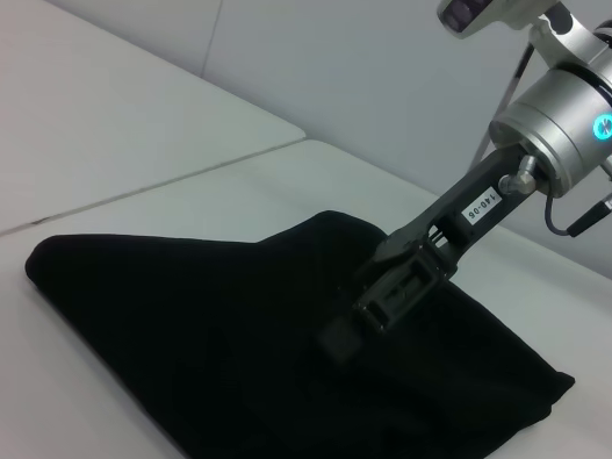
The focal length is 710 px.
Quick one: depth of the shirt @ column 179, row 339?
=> 17.0 in
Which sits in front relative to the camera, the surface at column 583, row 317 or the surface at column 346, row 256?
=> the surface at column 346, row 256
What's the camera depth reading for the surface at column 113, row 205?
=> 22.2 in
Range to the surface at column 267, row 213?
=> 25.7 in
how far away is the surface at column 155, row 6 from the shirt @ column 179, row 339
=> 26.7 in
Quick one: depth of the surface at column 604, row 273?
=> 32.2 in
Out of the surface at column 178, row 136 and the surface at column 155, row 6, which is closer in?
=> the surface at column 178, row 136
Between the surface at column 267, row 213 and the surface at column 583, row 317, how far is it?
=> 12.4 in
